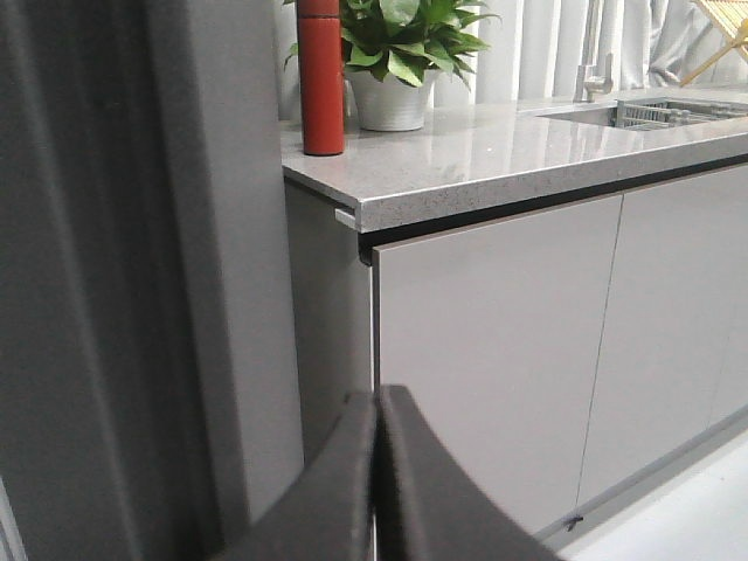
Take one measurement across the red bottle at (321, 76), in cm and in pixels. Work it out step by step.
Real size ≈ 7.1 cm
Opposite edges: (300, 78), (342, 76)
Apparent size = √((342 − 300)² + (78 − 76)²) = 42 px
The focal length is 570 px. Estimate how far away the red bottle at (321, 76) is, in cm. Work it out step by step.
Depth = focal length × real size ÷ apparent size = 570 × 7.1 ÷ 42 = 96.4 cm
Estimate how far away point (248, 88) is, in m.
0.196
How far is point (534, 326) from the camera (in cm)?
94.7
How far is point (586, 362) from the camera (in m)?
1.049
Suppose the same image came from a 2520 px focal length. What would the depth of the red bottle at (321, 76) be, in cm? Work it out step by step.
Depth = focal length × real size ÷ apparent size = 2520 × 7.1 ÷ 42 = 426.0 cm
